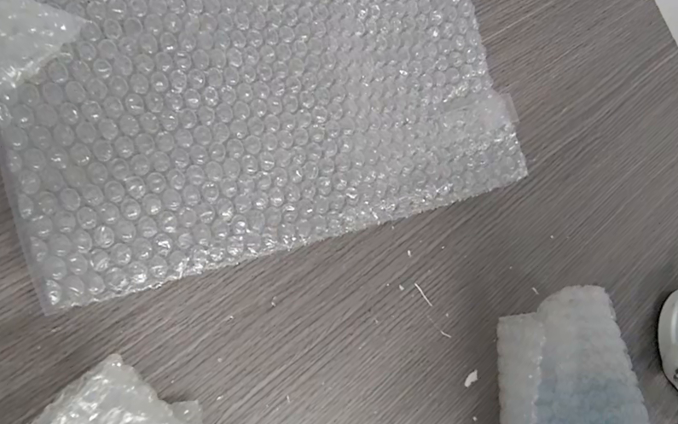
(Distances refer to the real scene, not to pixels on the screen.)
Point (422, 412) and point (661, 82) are 0.376 meters apart.
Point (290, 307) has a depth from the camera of 0.298 meters.
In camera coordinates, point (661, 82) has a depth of 0.532 meters.
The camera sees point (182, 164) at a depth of 0.289 meters.
